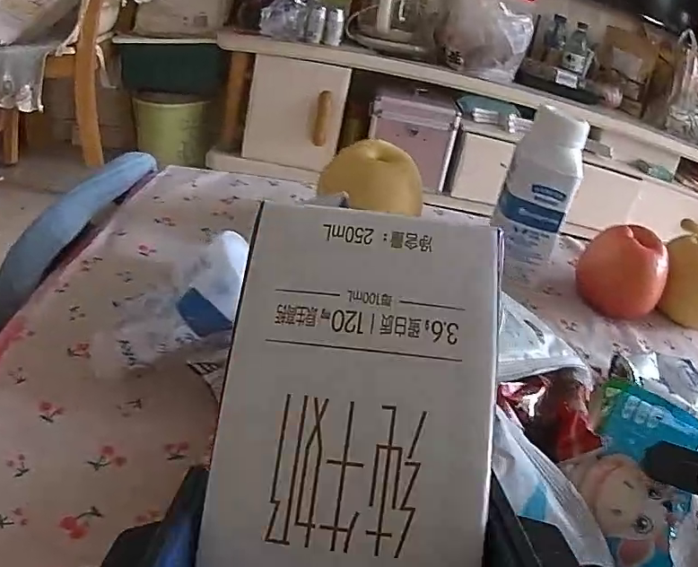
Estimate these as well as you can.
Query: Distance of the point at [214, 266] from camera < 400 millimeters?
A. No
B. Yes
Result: B
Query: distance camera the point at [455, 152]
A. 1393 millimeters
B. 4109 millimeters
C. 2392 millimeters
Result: A
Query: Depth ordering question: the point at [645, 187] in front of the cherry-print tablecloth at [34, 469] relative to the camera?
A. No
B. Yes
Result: A
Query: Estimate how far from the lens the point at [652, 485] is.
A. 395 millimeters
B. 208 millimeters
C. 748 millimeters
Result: B
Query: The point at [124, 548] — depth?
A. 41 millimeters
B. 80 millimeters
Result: B
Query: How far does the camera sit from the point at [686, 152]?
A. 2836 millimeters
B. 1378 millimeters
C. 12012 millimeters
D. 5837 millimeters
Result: B
